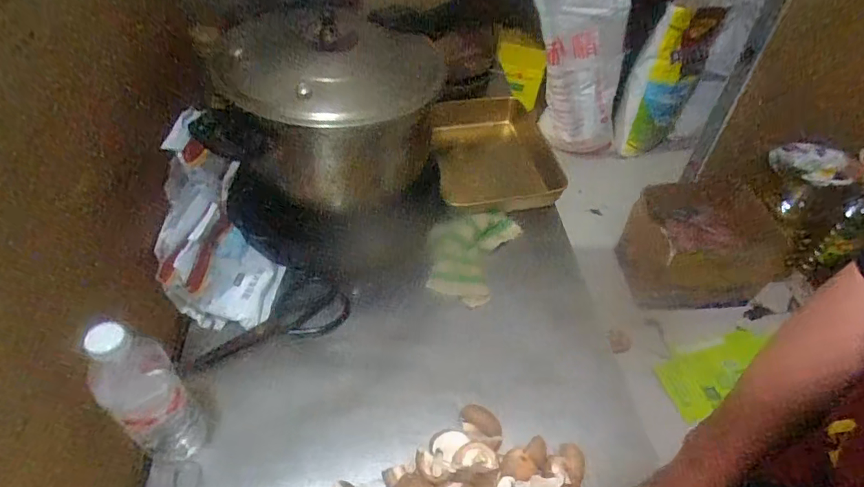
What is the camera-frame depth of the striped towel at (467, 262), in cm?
82.3
